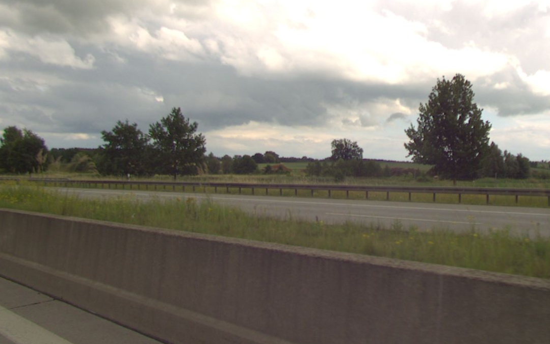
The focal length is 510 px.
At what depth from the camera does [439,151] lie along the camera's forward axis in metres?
34.7

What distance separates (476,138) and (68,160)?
30.4m

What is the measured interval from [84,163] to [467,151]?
30600mm

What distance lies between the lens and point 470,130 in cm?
3336

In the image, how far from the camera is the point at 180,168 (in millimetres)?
62263

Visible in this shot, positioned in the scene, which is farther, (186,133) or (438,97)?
(186,133)

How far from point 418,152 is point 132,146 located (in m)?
47.3

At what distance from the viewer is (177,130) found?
6267 cm

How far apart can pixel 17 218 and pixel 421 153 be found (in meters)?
29.9

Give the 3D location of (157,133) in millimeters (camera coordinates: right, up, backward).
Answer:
(-14001, 4608, -63617)

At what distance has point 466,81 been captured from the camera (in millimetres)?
35410

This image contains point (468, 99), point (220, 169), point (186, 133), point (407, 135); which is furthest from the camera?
point (186, 133)

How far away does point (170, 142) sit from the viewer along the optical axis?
2428 inches

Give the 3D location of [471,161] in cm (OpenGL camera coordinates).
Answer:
(1356, 74, -3373)

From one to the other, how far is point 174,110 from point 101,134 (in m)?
13.1

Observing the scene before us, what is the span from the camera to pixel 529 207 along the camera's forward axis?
19.7 metres

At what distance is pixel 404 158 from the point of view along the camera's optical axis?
38.4 m

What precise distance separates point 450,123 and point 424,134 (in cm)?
273

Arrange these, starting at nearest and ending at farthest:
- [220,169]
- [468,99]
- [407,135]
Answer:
[220,169] < [468,99] < [407,135]

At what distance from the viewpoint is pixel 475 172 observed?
3407cm

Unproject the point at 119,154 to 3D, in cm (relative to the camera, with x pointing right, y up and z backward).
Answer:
(-2099, 244, -7255)

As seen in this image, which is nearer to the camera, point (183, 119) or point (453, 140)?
point (453, 140)

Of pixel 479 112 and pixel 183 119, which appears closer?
pixel 479 112
